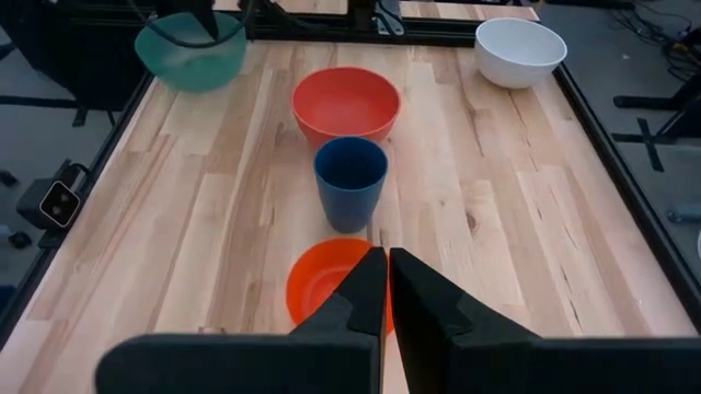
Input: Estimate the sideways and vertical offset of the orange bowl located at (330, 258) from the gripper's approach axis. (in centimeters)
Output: left by 3.5 centimeters, then down by 14.5 centimeters
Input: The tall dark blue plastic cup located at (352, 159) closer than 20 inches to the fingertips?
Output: yes
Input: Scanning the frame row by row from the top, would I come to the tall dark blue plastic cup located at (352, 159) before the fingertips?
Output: yes
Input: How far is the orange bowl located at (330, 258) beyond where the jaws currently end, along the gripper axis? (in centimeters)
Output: 25.3 centimeters
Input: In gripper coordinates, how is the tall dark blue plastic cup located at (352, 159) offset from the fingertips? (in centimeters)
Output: left by 1.1 centimeters, then down by 4.5 centimeters, then forward by 30.6 centimeters
